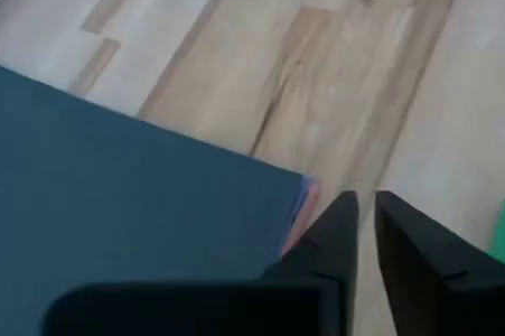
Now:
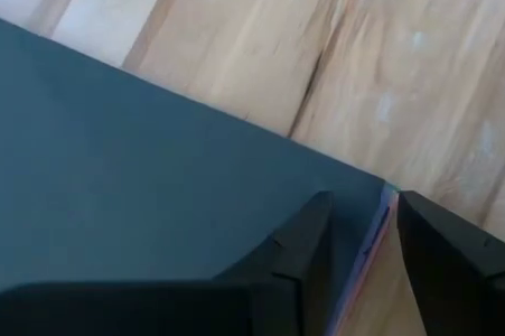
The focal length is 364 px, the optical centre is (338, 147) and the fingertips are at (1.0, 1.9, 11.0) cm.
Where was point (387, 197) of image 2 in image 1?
[306, 186]
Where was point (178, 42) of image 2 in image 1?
[178, 97]
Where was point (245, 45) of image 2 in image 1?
[223, 98]
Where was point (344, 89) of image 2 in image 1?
[287, 123]
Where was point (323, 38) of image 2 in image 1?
[273, 92]
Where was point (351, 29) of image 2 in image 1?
[291, 86]
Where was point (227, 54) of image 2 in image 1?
[211, 103]
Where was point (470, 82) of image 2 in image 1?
[364, 114]
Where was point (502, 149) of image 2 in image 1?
[383, 154]
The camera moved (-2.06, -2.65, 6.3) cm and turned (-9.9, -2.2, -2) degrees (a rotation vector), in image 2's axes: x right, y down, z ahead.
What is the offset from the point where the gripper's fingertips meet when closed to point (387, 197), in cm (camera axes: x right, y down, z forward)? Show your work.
Match in image 1: (306, 186)
Lens distortion: small
With the camera's turn undone = (306, 186) rotated by (9.9, 2.2, 2) degrees = (320, 122)
Parallax in y = 122 - 197 = -75 px
Pixels from centre = 122 - 147 = -25 px
Depth = (focal length × move down - pixels from centre × move ahead) / parallax = (364 × (-2.65) - (-25) × 6.3) / (-75) = (-964.6 - (-157.5)) / (-75) = -807.1 / (-75) = 10.8 cm
Right of the camera = (x - centre x) × depth / focal length = (387 - 338) × 10.8 / 364 = 1.5 cm
Down from the camera = (y - centre y) × depth / focal length = (197 - 147) × 10.8 / 364 = 1.5 cm
From the fingertips = (right, down, depth) - fingertips = (1.5, 1.5, 10.8) - (1.0, 1.9, 11.0) = (0.5, -0.4, -0.2) cm
Between the fingers? yes
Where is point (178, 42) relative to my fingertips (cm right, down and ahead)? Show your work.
Match in image 1: (178, 97)
Lens distortion: small, but the parallax is too slight for a reliable depth
Estimated depth ≈ 14.3 cm
Right of the camera = (x - centre x) × depth / focal length = (178 - 338) × 14.3 / 364 = -6.3 cm
Down from the camera = (y - centre y) × depth / focal length = (42 - 147) × 14.3 / 364 = -4.1 cm
From the fingertips = (right, down, depth) - fingertips = (-6.3, -4.1, 14.3) - (1.0, 1.9, 11.0) = (-7.3, -6.0, 3.3) cm
Between the fingers? no
